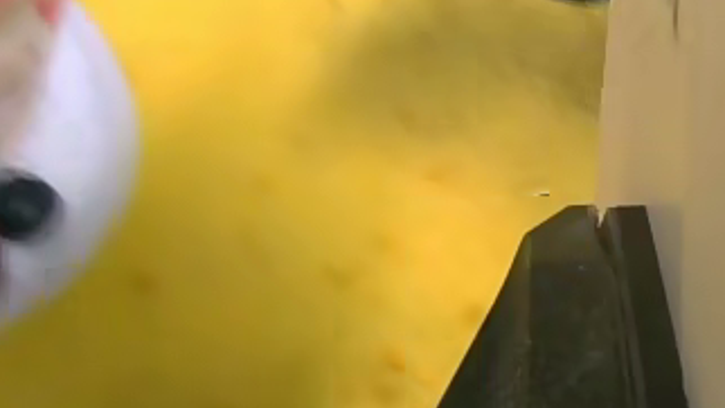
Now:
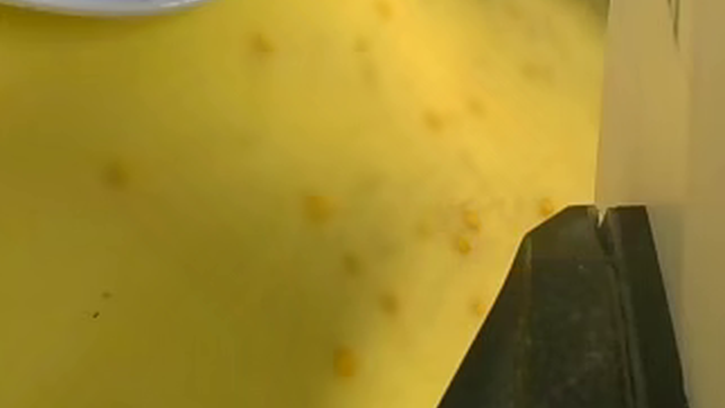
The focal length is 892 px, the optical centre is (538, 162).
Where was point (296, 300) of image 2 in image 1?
out of view
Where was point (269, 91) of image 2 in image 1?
[154, 325]
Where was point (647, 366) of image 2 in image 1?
on the gripper
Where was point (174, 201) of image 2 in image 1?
out of view
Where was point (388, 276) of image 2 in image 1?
out of view
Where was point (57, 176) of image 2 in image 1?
out of view
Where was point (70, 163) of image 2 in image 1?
out of view
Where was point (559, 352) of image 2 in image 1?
on the gripper
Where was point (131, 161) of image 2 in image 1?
out of view
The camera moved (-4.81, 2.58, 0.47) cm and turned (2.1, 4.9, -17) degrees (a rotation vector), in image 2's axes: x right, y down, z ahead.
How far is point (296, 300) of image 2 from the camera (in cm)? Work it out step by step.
Match in image 1: out of view, so can't triangulate
Depth by eye ~ 14.5 cm
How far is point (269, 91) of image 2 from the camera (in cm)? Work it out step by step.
Match in image 1: (154, 325)
Lens distortion: small
Corrected for the turn = (154, 325) rotated by (-2.1, -4.9, 17) degrees = (21, 229)
Disparity in x = 21 - 269 = -248 px
Pixels from centre = 21 - 538 = -517 px
Depth = (focal length * move right - pixels from centre * move ahead) / disparity = (892 * (-4.81) - (-517) * 0.47) / (-248) = (-4290.52 - (-242.99)) / (-248) = -4047.53 / (-248) = 16.3 cm
